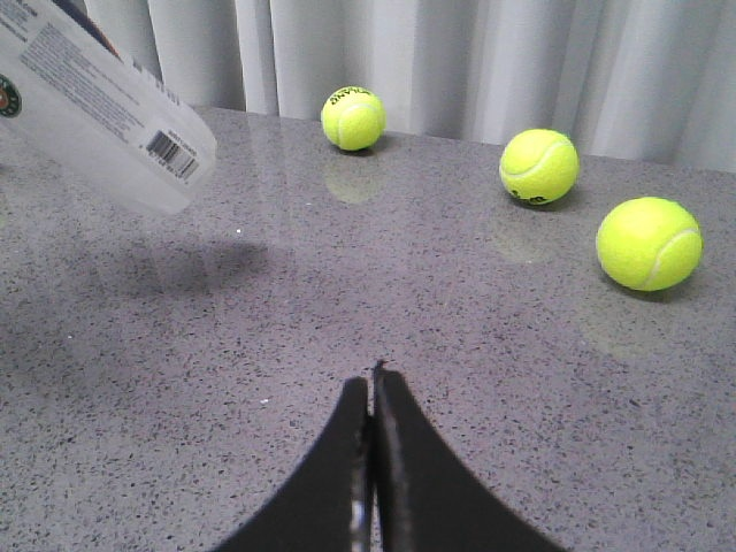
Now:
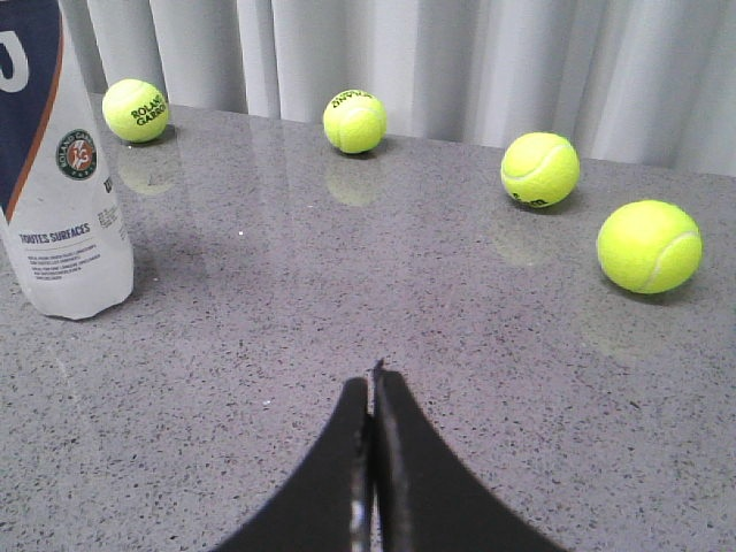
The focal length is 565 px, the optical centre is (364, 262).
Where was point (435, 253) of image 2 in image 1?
[434, 251]
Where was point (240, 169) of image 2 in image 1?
[238, 166]
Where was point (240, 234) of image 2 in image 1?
[238, 231]
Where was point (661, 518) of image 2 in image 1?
[661, 517]
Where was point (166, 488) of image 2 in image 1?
[163, 487]
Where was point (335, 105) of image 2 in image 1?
[333, 102]
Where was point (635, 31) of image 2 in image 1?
[635, 27]
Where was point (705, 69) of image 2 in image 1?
[705, 65]
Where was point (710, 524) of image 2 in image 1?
[709, 524]
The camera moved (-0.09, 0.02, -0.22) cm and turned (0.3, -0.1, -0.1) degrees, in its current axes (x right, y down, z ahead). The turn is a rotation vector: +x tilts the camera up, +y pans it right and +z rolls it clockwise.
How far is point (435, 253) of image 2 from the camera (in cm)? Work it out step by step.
Match in image 1: (434, 251)
Lens distortion: small
Corrected for the turn = (434, 251) rotated by (-0.3, 0.1, 0.1) degrees = (435, 254)
Parallax in y = 254 - 253 = 1 px, too small to triangulate
Estimated depth ≈ 46.3 cm
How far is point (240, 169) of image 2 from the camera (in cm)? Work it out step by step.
Match in image 1: (238, 166)
Lens distortion: small
Corrected for the turn = (238, 166) rotated by (-0.3, 0.1, 0.1) degrees = (239, 169)
Parallax in x = 239 - 240 = -1 px, too small to triangulate
Estimated depth ≈ 59.2 cm
